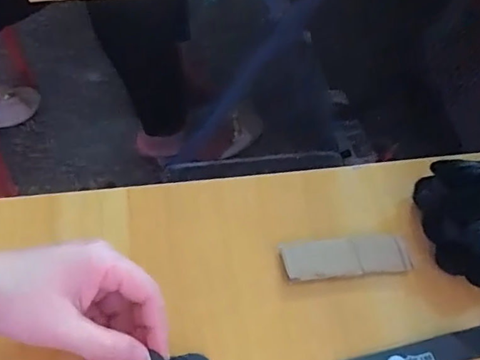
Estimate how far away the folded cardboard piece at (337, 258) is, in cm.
34.8
